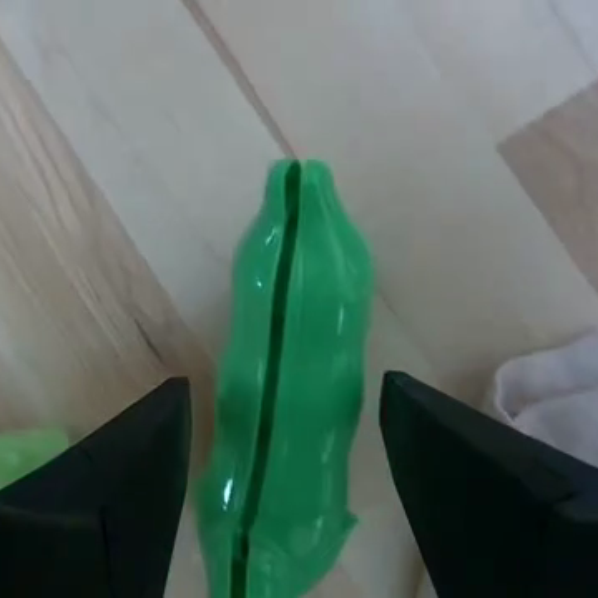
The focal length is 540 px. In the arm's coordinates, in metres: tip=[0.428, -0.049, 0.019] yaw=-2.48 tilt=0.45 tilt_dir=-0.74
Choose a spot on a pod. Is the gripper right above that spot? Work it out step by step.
Pod: pixel (281, 366)
Where the gripper would land: (282, 398)
Error right in the picture ≈ 0.000 m
Error up in the picture ≈ 0.006 m
Picture right, in the arm's axes = (cos(yaw), sin(yaw)) = (cos(-2.48), sin(-2.48)) = (-0.789, -0.614)
Picture up, in the arm's axes = (-sin(yaw), cos(yaw)) = (0.614, -0.789)
Move = error right × picture right + error up × picture up = 0.000 × (-0.789, -0.614) + 0.006 × (0.614, -0.789) = (0.004, -0.005) m
New position = tip + move = (0.428, -0.049) + (0.004, -0.005) = (0.432, -0.054) m
Length of the move = √(0.004² + (-0.005)²) = 0.006 m
Lined up (within 0.02 m)? 0.006 < 0.02, so yes
